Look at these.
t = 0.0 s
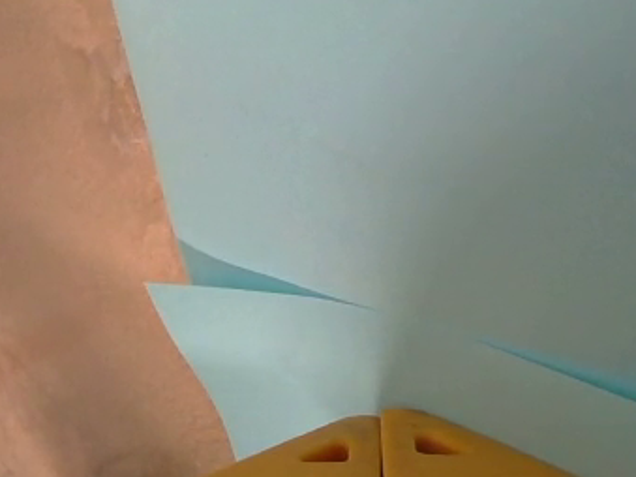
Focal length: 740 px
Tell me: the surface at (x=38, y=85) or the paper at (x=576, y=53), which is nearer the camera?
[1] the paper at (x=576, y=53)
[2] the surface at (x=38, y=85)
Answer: [1] the paper at (x=576, y=53)
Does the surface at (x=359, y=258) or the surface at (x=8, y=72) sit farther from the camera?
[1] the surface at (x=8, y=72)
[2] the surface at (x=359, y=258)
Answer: [1] the surface at (x=8, y=72)
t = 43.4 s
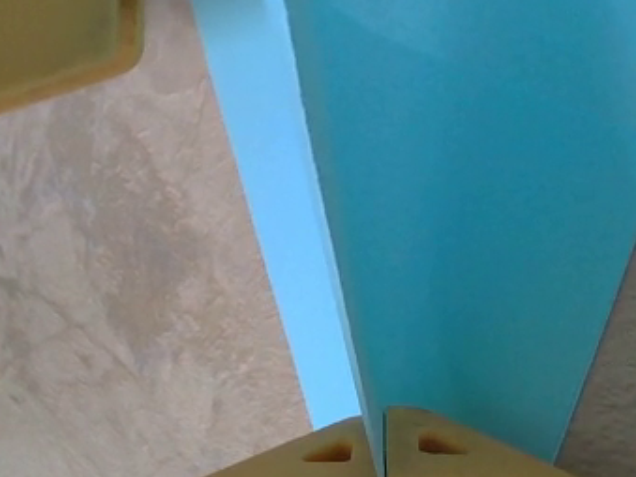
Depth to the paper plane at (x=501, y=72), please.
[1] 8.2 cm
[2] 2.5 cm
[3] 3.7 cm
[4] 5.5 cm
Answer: [1] 8.2 cm
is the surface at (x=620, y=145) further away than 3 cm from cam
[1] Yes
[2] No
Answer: [1] Yes
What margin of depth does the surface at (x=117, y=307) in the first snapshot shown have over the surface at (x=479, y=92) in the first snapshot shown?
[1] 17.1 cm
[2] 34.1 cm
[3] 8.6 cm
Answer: [3] 8.6 cm
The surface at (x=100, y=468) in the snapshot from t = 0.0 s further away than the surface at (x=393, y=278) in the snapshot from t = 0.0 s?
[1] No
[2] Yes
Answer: [2] Yes
